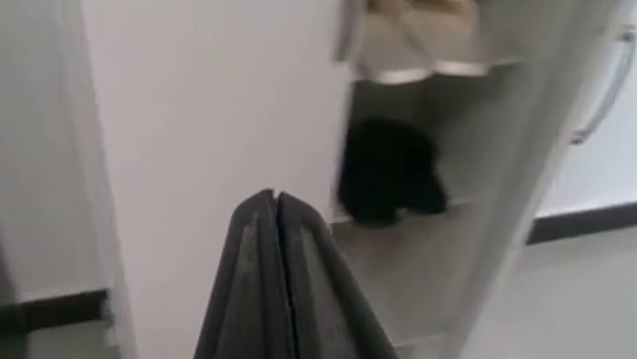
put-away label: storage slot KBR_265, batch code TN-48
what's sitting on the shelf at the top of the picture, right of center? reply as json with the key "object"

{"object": "pair of light-colored shoes or slippers"}

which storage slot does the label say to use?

the label says to use storage slot KBR_265.

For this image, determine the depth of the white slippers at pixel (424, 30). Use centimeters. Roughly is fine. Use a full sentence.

The distance between the lens and the white slippers at pixel (424, 30) is 69 centimeters.

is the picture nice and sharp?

no, it's pretty blurry, especially around the shelves.

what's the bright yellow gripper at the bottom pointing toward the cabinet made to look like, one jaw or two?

two jaws, but they're dark grey, not yellow

